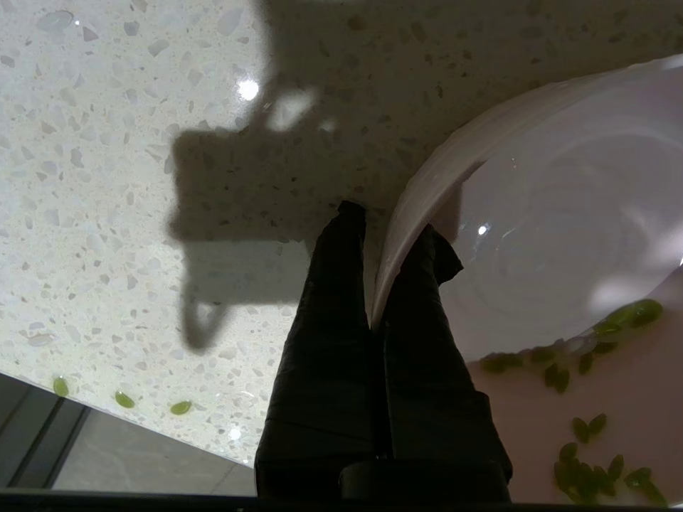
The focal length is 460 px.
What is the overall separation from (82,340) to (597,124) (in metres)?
0.173

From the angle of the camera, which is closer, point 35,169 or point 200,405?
point 35,169

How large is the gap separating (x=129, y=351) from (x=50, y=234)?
0.049 metres

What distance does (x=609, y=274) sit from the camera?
0.160 metres

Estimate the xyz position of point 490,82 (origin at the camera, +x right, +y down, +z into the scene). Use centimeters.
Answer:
(3.7, -4.4, 11.8)

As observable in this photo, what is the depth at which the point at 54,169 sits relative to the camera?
12.5cm

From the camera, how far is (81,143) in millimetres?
122

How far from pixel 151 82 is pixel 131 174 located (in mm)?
27

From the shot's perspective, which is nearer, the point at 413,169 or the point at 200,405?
the point at 413,169

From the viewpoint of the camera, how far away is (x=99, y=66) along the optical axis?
0.369 feet

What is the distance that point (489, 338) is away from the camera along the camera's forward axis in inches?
6.71

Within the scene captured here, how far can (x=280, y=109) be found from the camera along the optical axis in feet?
0.395

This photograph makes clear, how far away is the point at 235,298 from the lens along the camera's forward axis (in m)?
0.149

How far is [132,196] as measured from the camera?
0.427 ft

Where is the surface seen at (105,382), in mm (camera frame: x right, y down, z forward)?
(-87, 47, 165)

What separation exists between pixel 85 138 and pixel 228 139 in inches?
1.52
